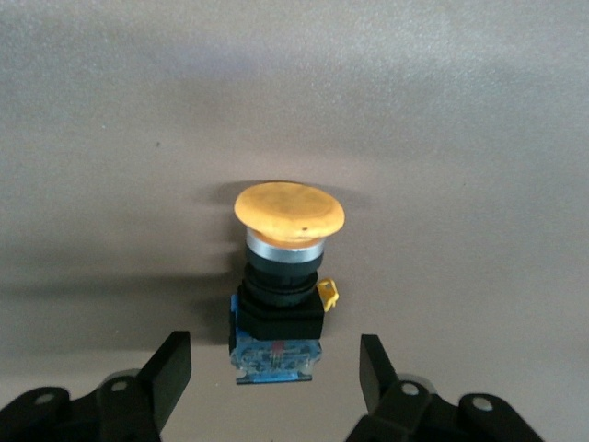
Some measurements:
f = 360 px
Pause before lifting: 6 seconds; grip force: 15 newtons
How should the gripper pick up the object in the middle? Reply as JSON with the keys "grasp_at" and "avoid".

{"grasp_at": "the sides of the black body", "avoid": "pressing down on the top or squeezing the clear plastic base"}

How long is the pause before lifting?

6 seconds

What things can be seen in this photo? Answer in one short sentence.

A yellow-topped push button with a black body and a clear blue base is on a plain greyish surface, with black gripper fingers at the bottom edge.

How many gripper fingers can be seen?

Two

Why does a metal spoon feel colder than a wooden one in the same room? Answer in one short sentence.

Metal conducts heat away from your hand faster than wood does.

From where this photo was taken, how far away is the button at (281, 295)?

About 129mm.

